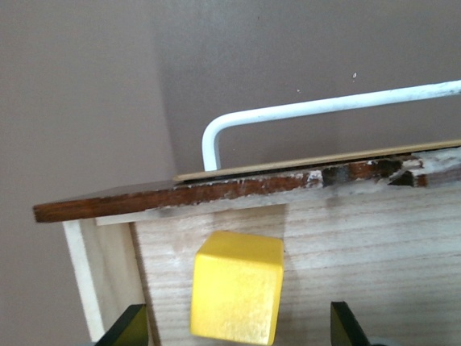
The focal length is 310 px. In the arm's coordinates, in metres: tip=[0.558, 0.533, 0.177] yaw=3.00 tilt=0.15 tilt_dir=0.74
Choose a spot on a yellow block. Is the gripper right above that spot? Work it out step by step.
Yellow block: pixel (238, 266)
Where the gripper would land: (241, 300)
Offset right in the image ≈ -0.002 m
Offset up in the image ≈ 0.019 m
Image right, in the arm's axes = (cos(yaw), sin(yaw)) = (cos(3.00), sin(3.00)) = (-0.990, 0.141)
Image up, in the arm's axes = (-sin(yaw), cos(yaw)) = (-0.141, -0.990)
Move = offset right × image right + offset up × image up = -0.002 × (-0.990, 0.141) + 0.019 × (-0.141, -0.990) = (-0.001, -0.019) m
Target = tip + move = (0.558, 0.533) + (-0.001, -0.019) = (0.557, 0.514) m
Length of the move = √((-0.001)² + (-0.019)²) = 0.019 m
Lined up (within 0.02 m)? 0.019 < 0.02, so yes
